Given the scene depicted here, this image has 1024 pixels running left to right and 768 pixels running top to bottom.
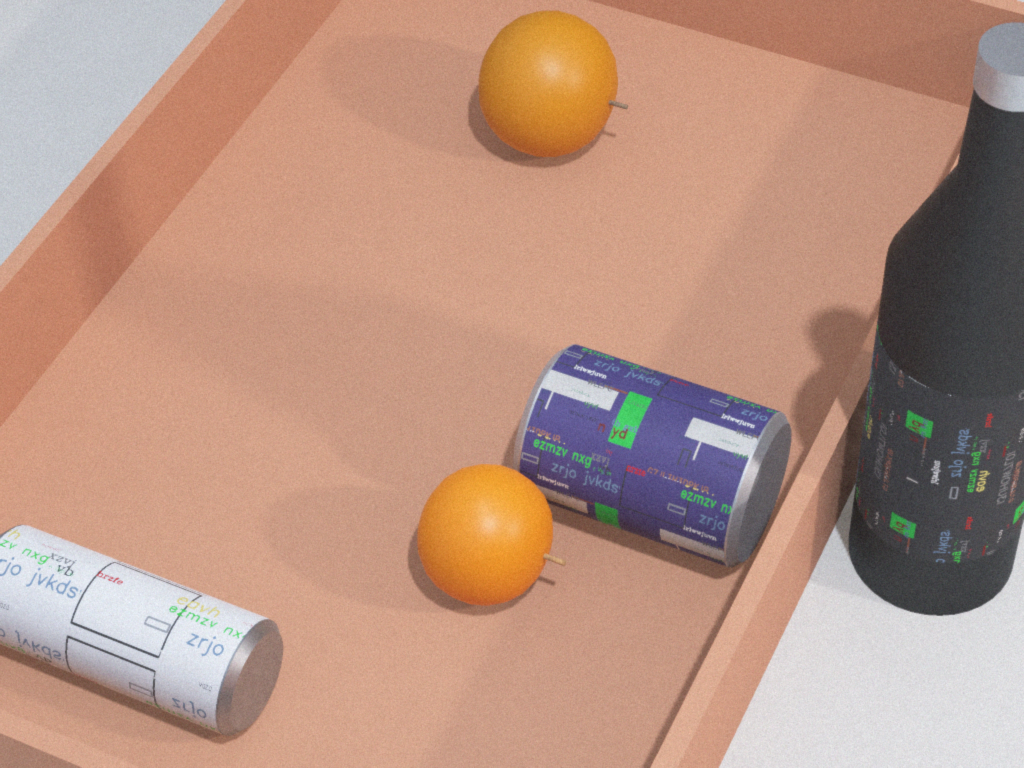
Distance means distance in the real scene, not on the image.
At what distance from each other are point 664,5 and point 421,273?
23.6cm

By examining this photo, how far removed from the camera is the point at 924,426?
0.959 meters

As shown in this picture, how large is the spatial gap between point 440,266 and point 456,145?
9.1cm

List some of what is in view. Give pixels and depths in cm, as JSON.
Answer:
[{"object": "bottle", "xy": [952, 371], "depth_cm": 92.8}]

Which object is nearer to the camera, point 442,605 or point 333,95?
point 442,605

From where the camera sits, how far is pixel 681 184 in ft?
4.047

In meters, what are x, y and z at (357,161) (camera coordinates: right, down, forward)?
(-0.083, -0.120, 1.252)

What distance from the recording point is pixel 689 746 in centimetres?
92.3

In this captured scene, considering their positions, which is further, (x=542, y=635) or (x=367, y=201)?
(x=367, y=201)

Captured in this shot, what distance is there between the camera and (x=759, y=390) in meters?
1.137

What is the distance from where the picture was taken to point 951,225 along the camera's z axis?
898 millimetres

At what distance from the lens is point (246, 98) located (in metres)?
1.269

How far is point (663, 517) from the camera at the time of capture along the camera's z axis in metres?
1.032

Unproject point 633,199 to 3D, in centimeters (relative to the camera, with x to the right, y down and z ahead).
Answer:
(6.4, -9.7, 122.7)

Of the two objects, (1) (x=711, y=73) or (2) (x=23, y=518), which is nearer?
(2) (x=23, y=518)

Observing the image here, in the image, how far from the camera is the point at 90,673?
3.300ft

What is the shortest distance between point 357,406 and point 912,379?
30.7 cm

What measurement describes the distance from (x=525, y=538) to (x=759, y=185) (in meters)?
0.302
